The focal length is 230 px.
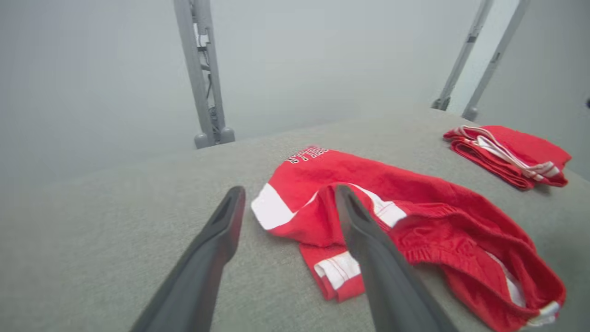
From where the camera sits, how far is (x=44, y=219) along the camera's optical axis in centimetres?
24.6

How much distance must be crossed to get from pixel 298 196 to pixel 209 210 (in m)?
0.104

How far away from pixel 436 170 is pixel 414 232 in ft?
0.561

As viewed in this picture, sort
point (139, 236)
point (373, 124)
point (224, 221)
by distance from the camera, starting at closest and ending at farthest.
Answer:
point (224, 221), point (139, 236), point (373, 124)

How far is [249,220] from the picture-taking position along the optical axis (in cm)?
24.8

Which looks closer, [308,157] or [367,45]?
[308,157]

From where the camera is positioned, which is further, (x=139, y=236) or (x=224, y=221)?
(x=139, y=236)

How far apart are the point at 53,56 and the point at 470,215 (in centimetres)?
71.1

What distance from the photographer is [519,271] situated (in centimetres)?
19.2

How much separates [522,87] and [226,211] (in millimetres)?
1051

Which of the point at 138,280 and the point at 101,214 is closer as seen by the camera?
the point at 138,280

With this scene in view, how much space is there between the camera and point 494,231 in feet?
0.673

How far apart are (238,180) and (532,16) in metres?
1.002

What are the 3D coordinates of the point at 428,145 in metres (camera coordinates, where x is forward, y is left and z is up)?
(0.400, -0.242, 0.026)

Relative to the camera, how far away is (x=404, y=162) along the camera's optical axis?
13.74 inches

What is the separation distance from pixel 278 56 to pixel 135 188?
1.572ft

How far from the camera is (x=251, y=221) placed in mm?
247

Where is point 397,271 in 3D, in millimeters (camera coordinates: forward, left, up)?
(62, -29, -31)

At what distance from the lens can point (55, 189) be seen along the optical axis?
11.44 inches

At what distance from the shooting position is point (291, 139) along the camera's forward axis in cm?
41.2

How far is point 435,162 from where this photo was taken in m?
0.356

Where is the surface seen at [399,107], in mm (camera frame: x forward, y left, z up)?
(927, -438, 220)

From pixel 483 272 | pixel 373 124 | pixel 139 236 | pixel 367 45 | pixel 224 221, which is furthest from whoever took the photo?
pixel 367 45
